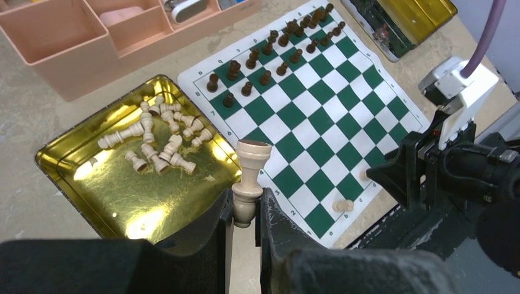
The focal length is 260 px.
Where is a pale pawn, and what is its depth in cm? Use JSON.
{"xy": [134, 131], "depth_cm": 33.0}
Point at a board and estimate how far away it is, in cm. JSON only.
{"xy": [333, 113], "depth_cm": 44.0}
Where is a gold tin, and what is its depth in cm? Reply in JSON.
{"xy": [136, 205], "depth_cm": 32.6}
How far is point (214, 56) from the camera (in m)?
0.409
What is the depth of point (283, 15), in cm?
46.6
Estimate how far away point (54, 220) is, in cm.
30.2
